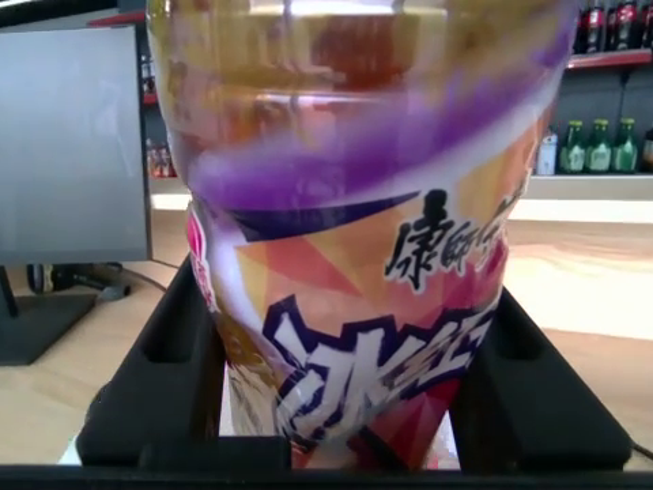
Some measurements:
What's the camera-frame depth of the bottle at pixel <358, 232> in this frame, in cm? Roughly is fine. 6 cm
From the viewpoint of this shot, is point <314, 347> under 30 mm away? No
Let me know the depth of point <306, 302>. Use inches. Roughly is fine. 3 in
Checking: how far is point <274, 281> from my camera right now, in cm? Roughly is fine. 7 cm
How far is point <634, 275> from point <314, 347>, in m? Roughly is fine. 0.54 m
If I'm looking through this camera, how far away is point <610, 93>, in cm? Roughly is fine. 183 cm
